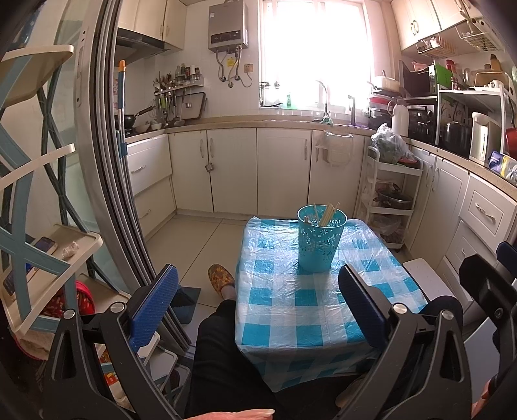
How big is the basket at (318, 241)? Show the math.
Actual size ≈ 19.6 cm
Edge pixels: (322, 204), (323, 272)
Apparent size = √((323 − 322)² + (272 − 204)²) = 68 px
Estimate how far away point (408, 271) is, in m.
0.671
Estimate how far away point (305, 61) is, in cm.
143.3
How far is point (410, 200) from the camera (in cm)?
101.3
